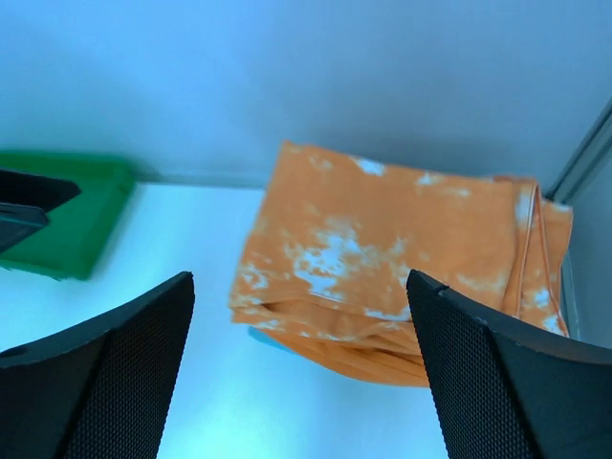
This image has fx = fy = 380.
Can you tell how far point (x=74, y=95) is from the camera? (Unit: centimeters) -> approx. 60.2 centimeters
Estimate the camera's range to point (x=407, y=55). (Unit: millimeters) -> approx. 427 millimeters
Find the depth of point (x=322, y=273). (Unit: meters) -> approx. 0.457 meters
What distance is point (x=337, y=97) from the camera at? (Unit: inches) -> approx. 19.8 inches
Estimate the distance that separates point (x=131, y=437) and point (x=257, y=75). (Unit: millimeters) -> approx. 476 millimeters
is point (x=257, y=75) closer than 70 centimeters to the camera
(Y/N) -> Y
